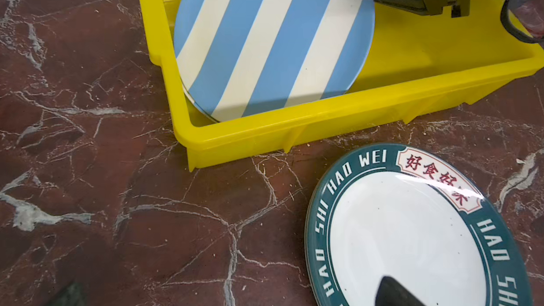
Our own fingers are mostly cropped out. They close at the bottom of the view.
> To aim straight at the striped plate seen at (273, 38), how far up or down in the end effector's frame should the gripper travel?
In the wrist camera image, the vertical offset of the striped plate seen at (273, 38) from the gripper's pointing line is 1.0 inches up.
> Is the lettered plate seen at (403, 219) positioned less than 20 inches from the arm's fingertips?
yes
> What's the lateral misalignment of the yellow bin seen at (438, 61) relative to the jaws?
The horizontal offset in the image from the tool tip to the yellow bin is 10.9 inches right.
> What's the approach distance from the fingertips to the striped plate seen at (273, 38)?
Along the gripper's pointing direction, the striped plate seen at (273, 38) lies ahead of the fingertips by 9.4 inches.
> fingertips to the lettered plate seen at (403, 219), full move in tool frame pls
In the tool frame, the offset from the fingertips to the lettered plate seen at (403, 219) is 7.0 inches right, 5.1 inches down and 6.4 inches forward.
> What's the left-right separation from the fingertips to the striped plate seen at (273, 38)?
The horizontal offset in the image from the tool tip to the striped plate seen at (273, 38) is 1.8 inches right.
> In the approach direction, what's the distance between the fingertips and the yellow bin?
The approach depth from the fingertips to the yellow bin is about 12.4 inches.
